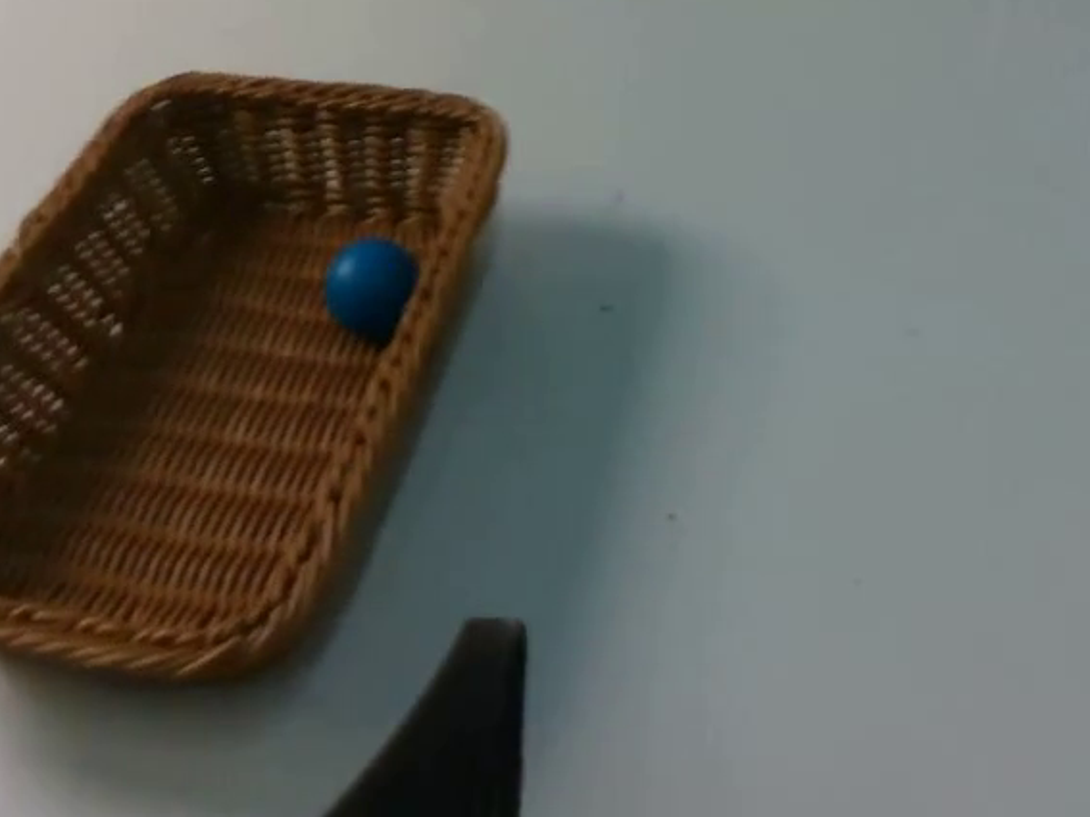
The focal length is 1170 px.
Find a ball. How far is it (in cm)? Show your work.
Location: (368, 287)
Edges: (346, 330), (391, 240)
Size in pixels = sqrt((391 - 346)^2 + (330 - 240)^2) = 101 px
Physical size: about 4.5 cm
Depth = focal length * physical size / size in pixels = 1170 * 4.5 / 101 = 52.1 cm
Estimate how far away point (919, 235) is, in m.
0.566
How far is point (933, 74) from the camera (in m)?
0.649
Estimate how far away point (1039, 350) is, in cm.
51.2
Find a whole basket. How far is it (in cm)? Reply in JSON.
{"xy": [189, 396], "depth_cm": 52.5}
